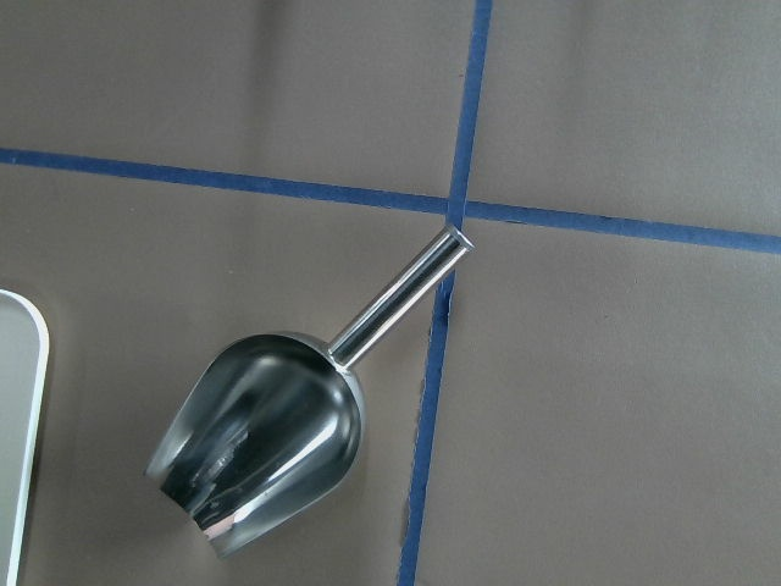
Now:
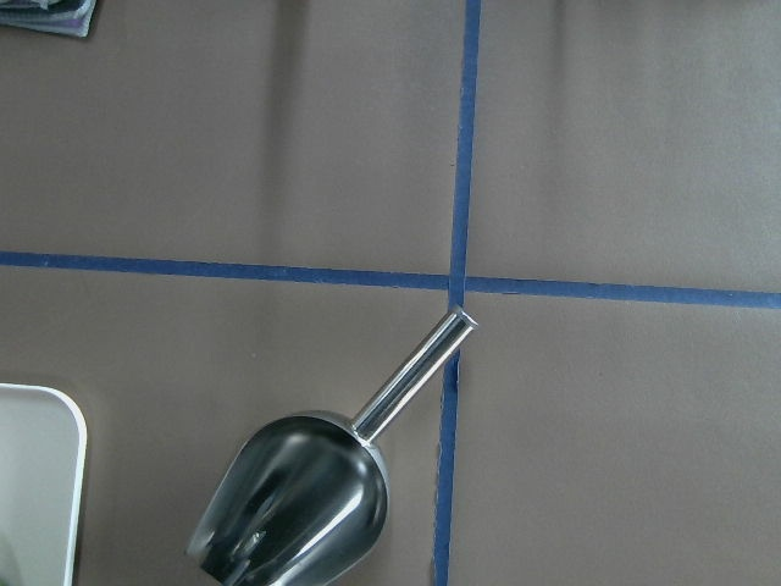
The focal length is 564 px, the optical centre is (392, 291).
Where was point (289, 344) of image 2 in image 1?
[270, 263]
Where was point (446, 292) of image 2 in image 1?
[443, 216]
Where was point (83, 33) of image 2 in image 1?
out of view
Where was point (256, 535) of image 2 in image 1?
[222, 460]
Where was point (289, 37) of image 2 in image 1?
out of view
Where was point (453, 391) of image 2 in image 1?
[443, 324]
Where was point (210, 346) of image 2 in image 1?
[184, 259]
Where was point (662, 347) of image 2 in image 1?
[675, 291]
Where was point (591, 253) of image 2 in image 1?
[607, 183]
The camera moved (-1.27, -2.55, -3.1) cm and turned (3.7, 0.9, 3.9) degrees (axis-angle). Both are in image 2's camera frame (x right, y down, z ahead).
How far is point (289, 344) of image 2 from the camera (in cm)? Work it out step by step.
In image 1: (270, 263)
Lens distortion: small
Corrected for the turn = (270, 263) rotated by (-3.7, -0.9, -3.9) degrees = (260, 308)
Shift in y = 308 - 344 = -36 px
Pixels from centre = 308 - 291 = 17 px
Depth = (focal length * move down - pixels from centre * move ahead) / shift = (564 * (-2.55) - 17 * (-3.1)) / (-36) = (-1438.2 - (-52.7)) / (-36) = -1385.5 / (-36) = 38.5 cm
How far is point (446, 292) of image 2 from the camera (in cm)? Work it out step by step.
In image 1: (443, 216)
Lens distortion: small
Corrected for the turn = (443, 216) rotated by (-3.7, -0.9, -3.9) degrees = (430, 250)
Shift in y = 250 - 292 = -42 px
Pixels from centre = 250 - 291 = -41 px
Depth = (focal length * move down - pixels from centre * move ahead) / shift = (564 * (-2.55) - (-41) * (-3.1)) / (-42) = (-1438.2 - 127.1) / (-42) = -1565.3 / (-42) = 37.3 cm
